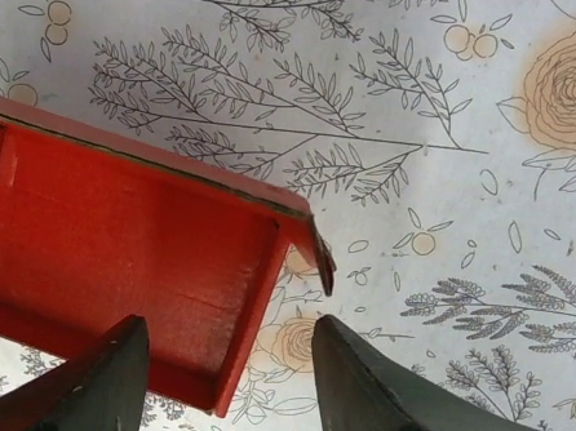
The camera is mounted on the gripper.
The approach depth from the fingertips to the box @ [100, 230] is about 0.075 meters.
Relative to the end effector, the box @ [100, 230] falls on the left.
